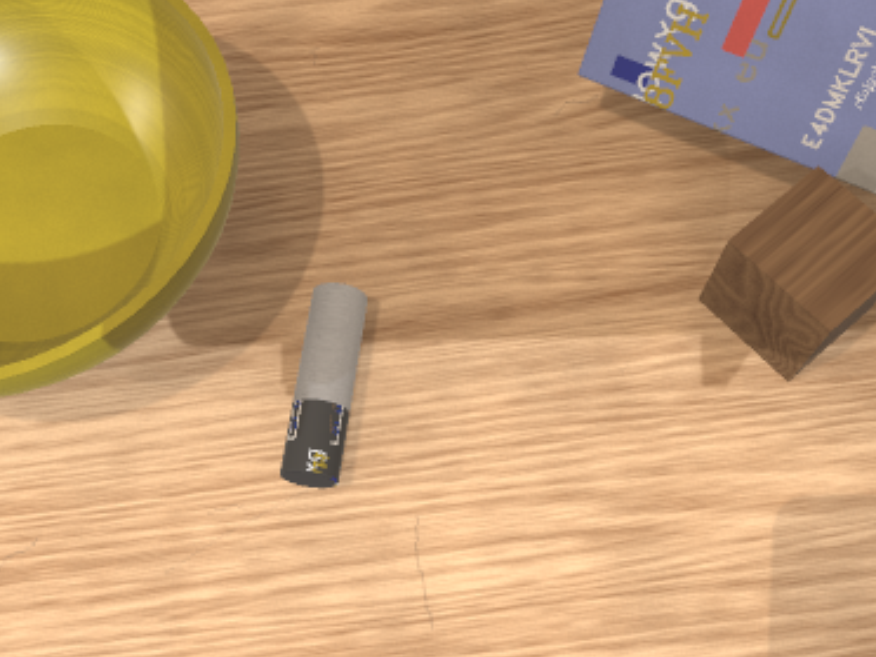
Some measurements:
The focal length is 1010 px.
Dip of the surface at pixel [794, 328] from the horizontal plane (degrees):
90
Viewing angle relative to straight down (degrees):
25
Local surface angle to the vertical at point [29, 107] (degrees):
53
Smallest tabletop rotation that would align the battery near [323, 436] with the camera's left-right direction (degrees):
83
